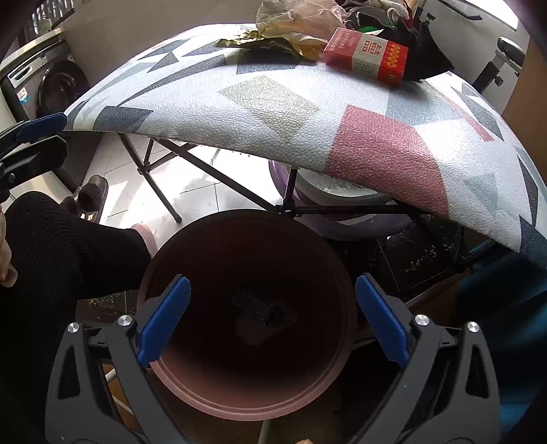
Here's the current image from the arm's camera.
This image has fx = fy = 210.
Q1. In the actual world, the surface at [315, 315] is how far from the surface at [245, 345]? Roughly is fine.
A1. 15 centimeters

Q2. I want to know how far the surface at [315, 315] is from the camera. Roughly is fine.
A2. 29 centimeters

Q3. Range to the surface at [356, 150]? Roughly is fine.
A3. 11 centimeters

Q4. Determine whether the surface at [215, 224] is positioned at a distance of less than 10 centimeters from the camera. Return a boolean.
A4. False

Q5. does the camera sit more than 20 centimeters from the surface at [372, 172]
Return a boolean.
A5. False

